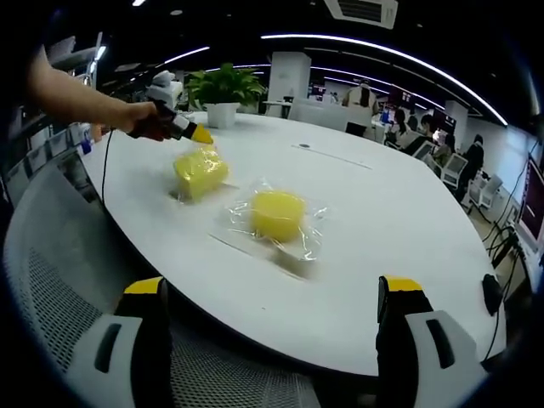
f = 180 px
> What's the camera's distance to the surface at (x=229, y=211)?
Approx. 0.289 metres.
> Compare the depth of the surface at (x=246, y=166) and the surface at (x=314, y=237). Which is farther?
The surface at (x=246, y=166).
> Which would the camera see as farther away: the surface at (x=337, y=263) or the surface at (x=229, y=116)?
The surface at (x=229, y=116).
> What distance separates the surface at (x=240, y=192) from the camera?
Approx. 0.338 metres.
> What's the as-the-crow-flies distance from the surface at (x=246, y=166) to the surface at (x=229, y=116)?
Approx. 0.471 metres.
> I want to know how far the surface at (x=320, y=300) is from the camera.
Approx. 0.173 metres.
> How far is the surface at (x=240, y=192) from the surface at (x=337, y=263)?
Approx. 0.215 metres.
